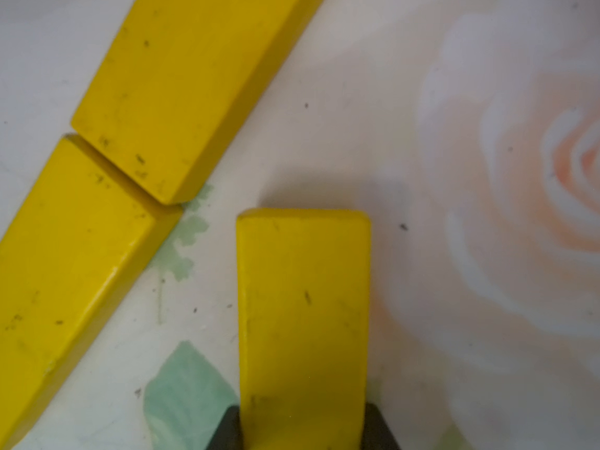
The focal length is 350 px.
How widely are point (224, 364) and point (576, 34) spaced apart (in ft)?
0.389

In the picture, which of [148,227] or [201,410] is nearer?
[148,227]

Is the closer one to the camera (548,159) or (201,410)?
(548,159)

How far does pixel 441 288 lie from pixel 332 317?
30 mm

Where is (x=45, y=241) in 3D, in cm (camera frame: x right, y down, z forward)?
(-6.5, 0.4, 9.0)

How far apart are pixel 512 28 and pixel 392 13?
0.091ft

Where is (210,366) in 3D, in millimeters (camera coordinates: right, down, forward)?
(-27, 39, 104)

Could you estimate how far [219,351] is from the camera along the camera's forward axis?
103 mm

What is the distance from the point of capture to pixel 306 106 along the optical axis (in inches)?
3.52

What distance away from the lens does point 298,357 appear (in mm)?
92

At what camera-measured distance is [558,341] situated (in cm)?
9.1

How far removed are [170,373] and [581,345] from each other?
11.2 centimetres

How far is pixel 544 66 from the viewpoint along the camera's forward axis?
8.1 centimetres

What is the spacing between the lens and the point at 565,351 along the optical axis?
0.091 meters

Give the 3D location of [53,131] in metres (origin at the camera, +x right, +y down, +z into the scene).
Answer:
(-0.069, -0.025, 0.098)

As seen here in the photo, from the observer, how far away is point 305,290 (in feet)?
0.293

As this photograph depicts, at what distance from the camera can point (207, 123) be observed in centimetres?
8.1

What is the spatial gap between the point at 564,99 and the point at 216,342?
107mm

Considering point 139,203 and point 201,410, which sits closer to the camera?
point 139,203

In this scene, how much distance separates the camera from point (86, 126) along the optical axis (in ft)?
0.280

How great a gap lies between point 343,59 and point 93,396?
0.119m
